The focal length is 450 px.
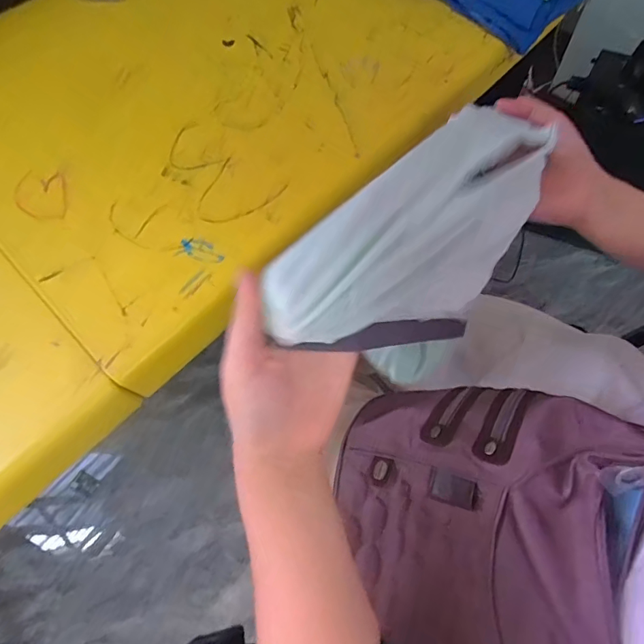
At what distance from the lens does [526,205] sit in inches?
13.43

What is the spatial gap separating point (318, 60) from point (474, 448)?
1.249 ft

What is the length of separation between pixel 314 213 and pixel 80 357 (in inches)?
7.98

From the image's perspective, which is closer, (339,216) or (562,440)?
(339,216)

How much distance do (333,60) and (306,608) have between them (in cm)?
44.4

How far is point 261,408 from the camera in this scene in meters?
0.256

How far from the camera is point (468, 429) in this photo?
355 millimetres

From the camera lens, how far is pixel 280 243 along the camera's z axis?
0.364 meters

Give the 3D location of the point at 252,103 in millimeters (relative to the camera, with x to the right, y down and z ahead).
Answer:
(-61, -201, 421)

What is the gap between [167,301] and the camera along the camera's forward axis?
358 millimetres

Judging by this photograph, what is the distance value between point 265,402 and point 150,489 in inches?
33.50

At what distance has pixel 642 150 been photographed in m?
0.767

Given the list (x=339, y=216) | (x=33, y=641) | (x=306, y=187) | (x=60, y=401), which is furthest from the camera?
(x=33, y=641)

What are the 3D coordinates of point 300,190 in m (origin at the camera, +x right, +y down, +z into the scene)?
(-0.016, -0.110, 0.380)

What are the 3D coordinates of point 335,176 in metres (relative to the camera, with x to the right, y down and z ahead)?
(0.013, -0.124, 0.383)

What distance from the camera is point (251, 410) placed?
0.254 meters

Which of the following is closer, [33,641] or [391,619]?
[391,619]

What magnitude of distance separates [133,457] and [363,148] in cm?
88.0

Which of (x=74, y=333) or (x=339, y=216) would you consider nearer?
(x=339, y=216)

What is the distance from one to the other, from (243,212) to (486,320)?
1.008 feet

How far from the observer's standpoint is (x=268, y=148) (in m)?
0.404

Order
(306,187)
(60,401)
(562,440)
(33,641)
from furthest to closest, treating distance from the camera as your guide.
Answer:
(33,641) > (306,187) > (60,401) > (562,440)

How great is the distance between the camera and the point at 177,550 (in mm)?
940
